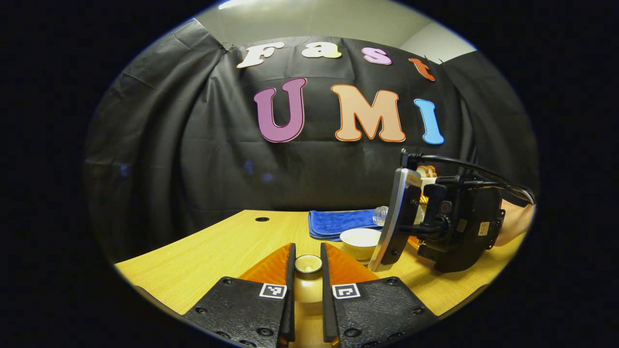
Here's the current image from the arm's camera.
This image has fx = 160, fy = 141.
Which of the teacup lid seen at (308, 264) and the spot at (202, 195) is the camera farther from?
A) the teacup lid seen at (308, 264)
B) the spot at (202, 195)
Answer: B) the spot at (202, 195)
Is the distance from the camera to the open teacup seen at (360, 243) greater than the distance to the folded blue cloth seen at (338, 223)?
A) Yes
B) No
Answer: B) No
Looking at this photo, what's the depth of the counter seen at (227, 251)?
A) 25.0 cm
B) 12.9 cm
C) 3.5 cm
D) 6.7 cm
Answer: A) 25.0 cm
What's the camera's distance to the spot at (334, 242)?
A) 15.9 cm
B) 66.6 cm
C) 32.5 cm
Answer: C) 32.5 cm
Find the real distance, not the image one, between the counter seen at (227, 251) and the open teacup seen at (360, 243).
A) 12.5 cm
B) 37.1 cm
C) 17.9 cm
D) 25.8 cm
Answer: D) 25.8 cm
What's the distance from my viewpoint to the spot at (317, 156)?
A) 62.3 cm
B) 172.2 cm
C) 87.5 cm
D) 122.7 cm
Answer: A) 62.3 cm
